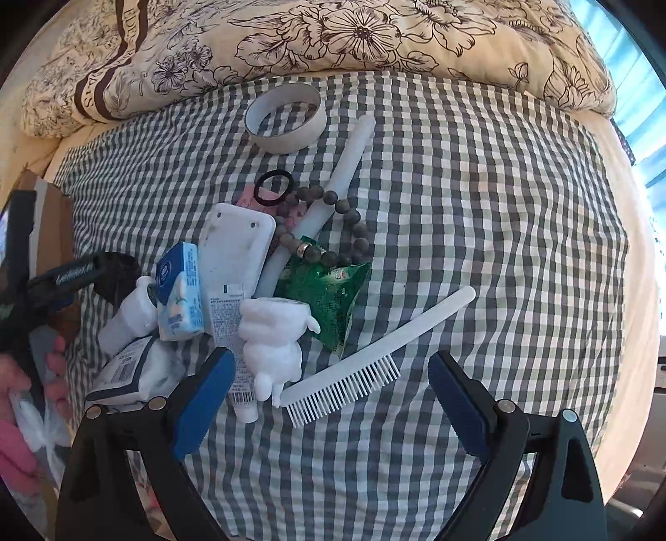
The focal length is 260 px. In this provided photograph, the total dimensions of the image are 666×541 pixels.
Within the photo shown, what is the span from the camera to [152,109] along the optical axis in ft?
0.85

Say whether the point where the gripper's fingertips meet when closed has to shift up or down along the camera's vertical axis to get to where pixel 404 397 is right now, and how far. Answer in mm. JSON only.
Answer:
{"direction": "down", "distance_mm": 54}

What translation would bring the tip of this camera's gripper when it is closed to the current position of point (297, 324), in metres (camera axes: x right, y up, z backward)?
(-0.025, 0.006, -0.035)

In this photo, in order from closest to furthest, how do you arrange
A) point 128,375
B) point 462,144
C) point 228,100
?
1. point 128,375
2. point 462,144
3. point 228,100

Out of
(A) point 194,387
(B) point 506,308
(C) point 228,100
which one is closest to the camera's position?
(A) point 194,387

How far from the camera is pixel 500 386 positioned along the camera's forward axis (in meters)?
0.17

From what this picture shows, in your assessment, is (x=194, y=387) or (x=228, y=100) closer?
(x=194, y=387)

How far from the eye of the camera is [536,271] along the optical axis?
17.6 cm

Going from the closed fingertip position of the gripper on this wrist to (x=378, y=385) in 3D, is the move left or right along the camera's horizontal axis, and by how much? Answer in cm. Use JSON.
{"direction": "right", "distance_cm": 3.2}

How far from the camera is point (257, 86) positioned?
0.804 feet

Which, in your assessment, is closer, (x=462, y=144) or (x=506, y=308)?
(x=506, y=308)

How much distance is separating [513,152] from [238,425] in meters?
0.37

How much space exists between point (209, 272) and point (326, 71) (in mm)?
268

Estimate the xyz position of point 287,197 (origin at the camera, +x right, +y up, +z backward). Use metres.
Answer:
(-0.041, 0.070, -0.213)

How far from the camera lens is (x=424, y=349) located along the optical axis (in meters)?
0.18

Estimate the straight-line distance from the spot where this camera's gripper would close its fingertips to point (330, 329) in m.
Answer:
0.05

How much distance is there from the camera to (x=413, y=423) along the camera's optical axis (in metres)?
0.17

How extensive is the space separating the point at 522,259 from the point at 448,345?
10.2 centimetres

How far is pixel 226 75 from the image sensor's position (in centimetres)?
23.3

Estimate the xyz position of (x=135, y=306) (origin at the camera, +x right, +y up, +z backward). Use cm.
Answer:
(-17.5, -2.5, -17.6)

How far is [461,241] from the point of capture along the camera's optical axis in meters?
0.19

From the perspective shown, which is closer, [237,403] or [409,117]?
[237,403]

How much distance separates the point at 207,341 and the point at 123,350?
0.10 meters

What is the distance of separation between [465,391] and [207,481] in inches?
9.82

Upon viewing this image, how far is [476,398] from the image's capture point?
0.227 ft

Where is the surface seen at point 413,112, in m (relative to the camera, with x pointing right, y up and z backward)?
(0.083, 0.173, -0.218)

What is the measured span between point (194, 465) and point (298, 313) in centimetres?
19.4
